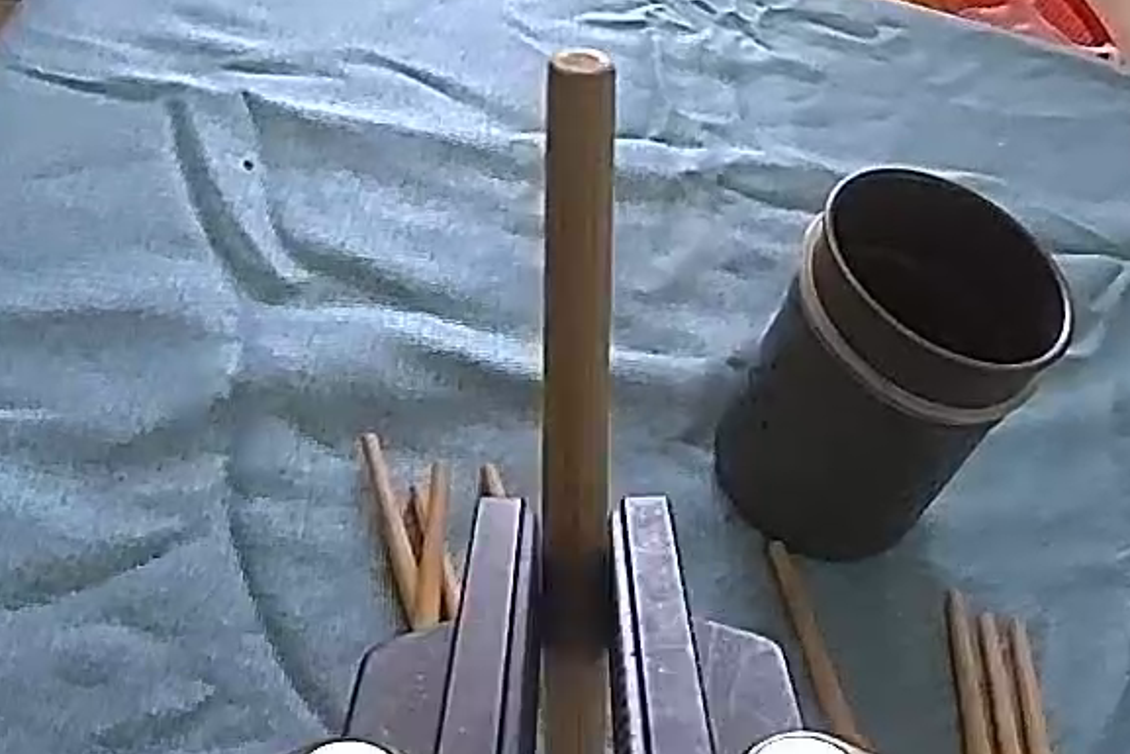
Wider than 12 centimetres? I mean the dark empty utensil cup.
No.

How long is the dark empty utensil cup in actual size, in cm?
13 centimetres.

